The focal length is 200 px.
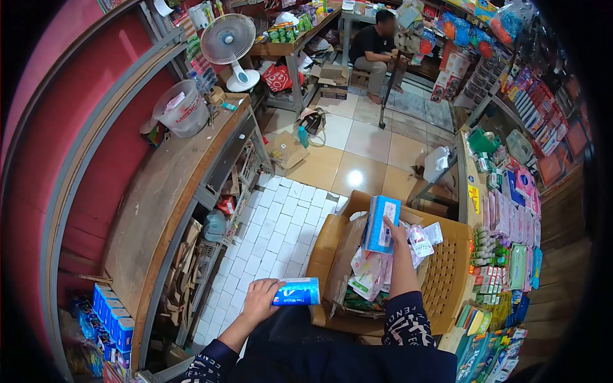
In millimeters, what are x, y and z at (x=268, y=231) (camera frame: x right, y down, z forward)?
(-223, 297, 1415)

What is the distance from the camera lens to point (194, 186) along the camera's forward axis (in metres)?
0.73

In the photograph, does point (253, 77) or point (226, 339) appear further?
point (253, 77)

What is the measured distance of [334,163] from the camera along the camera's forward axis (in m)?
1.60

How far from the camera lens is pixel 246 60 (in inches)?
49.91

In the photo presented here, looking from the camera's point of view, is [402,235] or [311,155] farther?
[311,155]

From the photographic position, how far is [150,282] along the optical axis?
0.57 metres

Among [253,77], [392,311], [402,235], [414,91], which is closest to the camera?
[392,311]

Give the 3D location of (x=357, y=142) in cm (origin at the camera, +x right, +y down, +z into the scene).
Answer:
(51.2, -42.3, 162.6)

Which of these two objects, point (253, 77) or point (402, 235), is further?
point (253, 77)

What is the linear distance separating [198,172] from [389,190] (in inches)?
52.76

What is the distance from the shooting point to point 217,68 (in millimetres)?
1096

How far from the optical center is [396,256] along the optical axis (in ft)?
1.60

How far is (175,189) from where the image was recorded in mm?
740

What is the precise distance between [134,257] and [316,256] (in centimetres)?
90.0

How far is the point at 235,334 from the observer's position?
0.34 meters

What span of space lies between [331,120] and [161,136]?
4.681 feet

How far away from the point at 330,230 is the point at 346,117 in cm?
120.9

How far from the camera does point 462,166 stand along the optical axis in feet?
2.20

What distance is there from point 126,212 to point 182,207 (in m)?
0.43

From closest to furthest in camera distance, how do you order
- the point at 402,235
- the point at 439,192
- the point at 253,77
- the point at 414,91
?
the point at 402,235, the point at 253,77, the point at 439,192, the point at 414,91

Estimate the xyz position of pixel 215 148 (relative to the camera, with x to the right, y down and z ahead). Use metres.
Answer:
(-0.373, -0.191, 0.805)

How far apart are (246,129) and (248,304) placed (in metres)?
0.84
